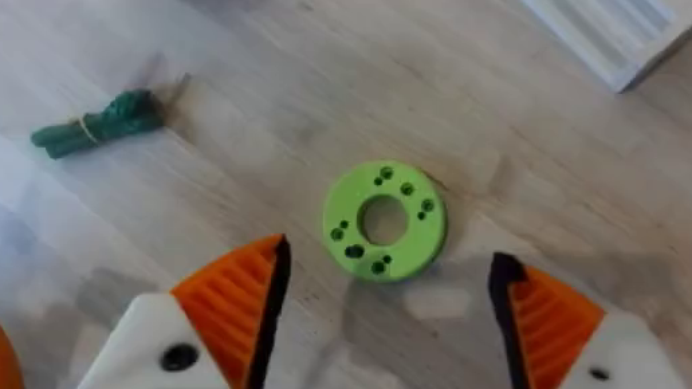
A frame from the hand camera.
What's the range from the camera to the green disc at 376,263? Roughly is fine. 35 cm
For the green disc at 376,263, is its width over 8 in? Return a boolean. false
